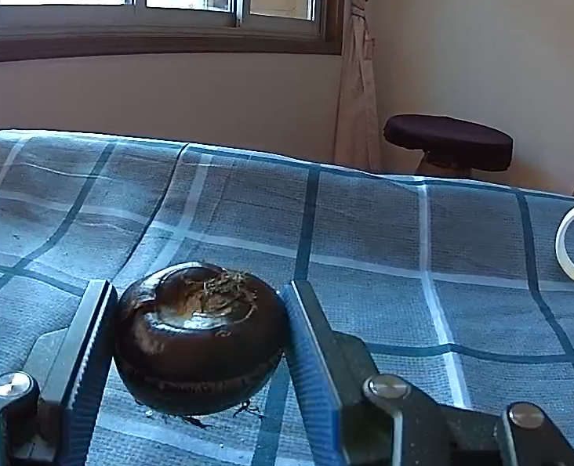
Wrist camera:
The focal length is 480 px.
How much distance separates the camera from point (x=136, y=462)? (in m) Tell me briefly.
It's roughly 0.192 metres from the lens.
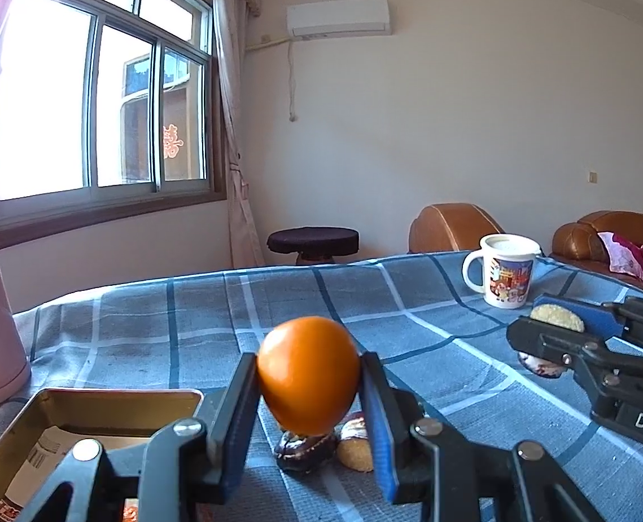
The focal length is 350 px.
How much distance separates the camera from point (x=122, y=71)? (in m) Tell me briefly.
It's roughly 1.359 metres from the lens.
